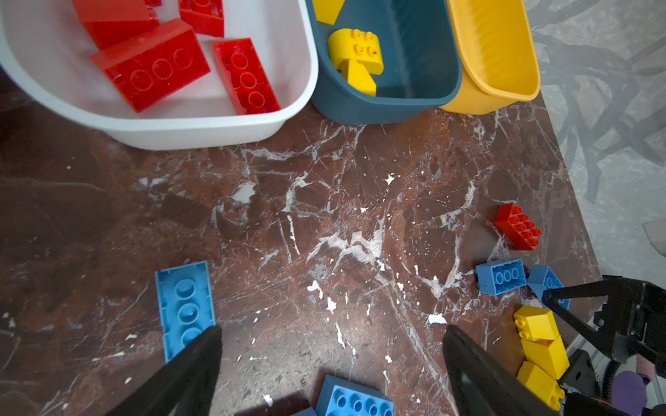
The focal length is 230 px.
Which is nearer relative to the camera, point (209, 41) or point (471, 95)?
point (209, 41)

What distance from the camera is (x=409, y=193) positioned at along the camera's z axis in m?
0.276

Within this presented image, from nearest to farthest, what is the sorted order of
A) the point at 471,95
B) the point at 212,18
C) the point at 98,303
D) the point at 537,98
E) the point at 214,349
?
1. the point at 214,349
2. the point at 98,303
3. the point at 212,18
4. the point at 471,95
5. the point at 537,98

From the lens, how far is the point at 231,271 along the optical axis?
19.0 centimetres

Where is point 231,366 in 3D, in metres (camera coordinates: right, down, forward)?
(-0.078, 0.115, 0.180)

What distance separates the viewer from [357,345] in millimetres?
223

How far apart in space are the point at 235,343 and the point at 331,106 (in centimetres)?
20.2

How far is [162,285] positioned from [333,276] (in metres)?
0.134

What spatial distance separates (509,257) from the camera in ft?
1.091

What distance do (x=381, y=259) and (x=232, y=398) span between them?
0.551 ft

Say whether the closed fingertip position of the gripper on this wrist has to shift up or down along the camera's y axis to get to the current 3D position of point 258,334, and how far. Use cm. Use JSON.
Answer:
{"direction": "down", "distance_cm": 4.6}

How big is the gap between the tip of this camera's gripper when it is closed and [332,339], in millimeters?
136

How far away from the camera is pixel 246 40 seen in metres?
0.192

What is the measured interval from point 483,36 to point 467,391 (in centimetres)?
45.1

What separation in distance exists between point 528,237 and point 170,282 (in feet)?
1.355

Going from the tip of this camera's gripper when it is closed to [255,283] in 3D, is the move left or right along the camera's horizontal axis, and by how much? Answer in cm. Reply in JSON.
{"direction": "left", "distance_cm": 6.3}

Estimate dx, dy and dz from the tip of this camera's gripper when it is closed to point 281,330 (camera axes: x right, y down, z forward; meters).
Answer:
(-0.042, 0.047, 0.104)

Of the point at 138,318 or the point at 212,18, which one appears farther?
the point at 212,18

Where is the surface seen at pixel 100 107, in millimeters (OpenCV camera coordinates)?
(-162, -65, 163)

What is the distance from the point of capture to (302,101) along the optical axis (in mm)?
162

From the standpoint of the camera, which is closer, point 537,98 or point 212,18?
point 212,18

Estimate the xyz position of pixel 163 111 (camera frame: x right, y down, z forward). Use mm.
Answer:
(-132, -70, 182)

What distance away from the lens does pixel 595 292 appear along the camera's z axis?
0.229 m

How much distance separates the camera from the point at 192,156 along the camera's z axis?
0.623 feet

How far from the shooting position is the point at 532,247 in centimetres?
32.6

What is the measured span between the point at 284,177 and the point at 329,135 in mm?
66

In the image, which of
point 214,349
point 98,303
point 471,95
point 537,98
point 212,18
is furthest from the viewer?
point 537,98
